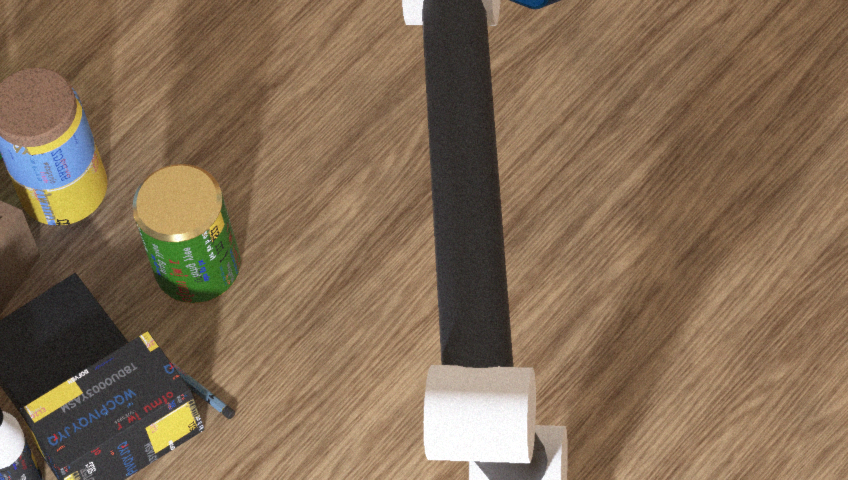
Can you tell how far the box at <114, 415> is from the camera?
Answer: 2.48 meters.
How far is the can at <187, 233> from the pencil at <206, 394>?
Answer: 0.14 meters.
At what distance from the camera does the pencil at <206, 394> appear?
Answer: 2.56 meters.
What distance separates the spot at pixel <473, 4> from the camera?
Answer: 2.29 meters.
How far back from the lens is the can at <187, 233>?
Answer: 2.52 meters.
